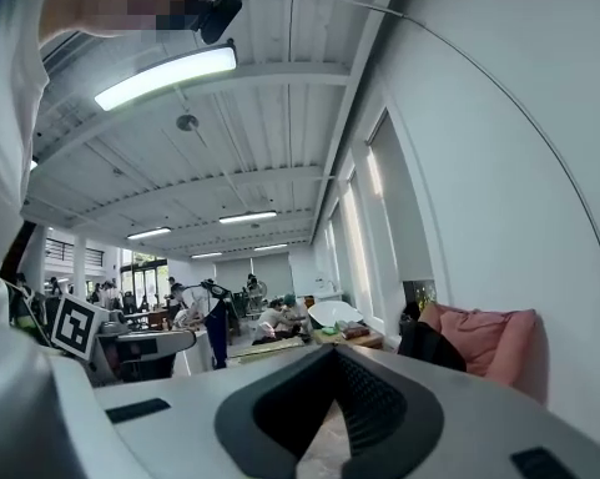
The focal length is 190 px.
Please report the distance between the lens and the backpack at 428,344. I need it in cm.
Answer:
53.6 centimetres from the camera.
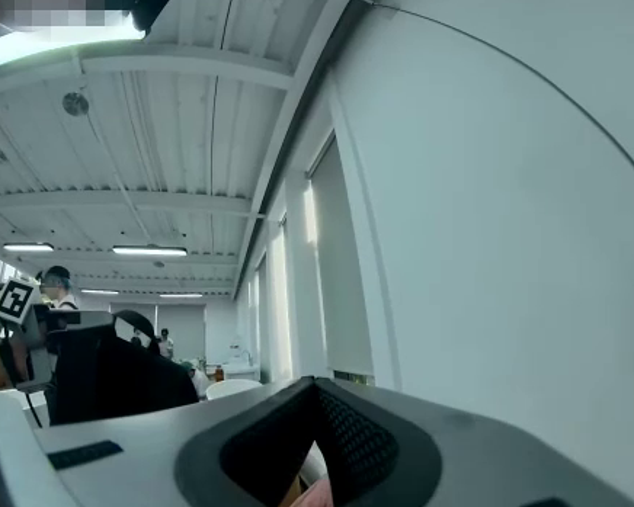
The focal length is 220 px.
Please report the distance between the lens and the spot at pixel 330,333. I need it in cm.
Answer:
141.9 centimetres from the camera.
